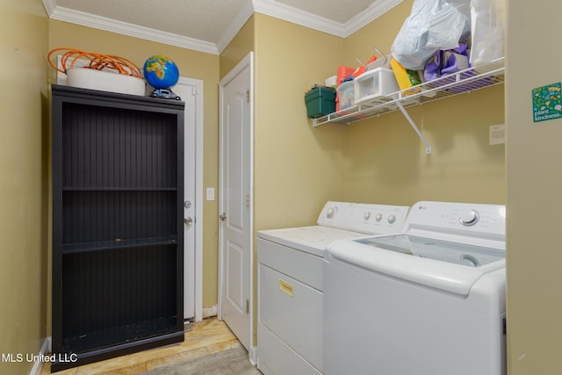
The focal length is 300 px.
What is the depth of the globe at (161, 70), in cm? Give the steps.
Opposite edges: (142, 72), (179, 72)
Real size: about 28.3 cm
Apparent size = 179 - 142 = 37 px
Distance from the camera = focal length * real size / apparent size = 300 * 28.3 / 37 = 229.5 cm
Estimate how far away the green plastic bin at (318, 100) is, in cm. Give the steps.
Opposite edges: (317, 85), (317, 118)
Real size: about 23.2 cm
Apparent size = 118 - 85 = 33 px
Distance from the camera = focal length * real size / apparent size = 300 * 23.2 / 33 = 210.9 cm
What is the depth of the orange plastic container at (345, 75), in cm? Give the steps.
Opposite edges: (336, 83), (354, 69)
Real size: about 15.9 cm
Apparent size = sqrt((354 - 336)^2 + (83 - 69)^2) = 23 px
Distance from the camera = focal length * real size / apparent size = 300 * 15.9 / 23 = 207.4 cm
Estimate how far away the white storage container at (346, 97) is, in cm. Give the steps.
Opposite edges: (345, 81), (346, 109)
Real size: about 18.2 cm
Apparent size = sqrt((346 - 345)^2 + (109 - 81)^2) = 28 px
Distance from the camera = focal length * real size / apparent size = 300 * 18.2 / 28 = 195.0 cm
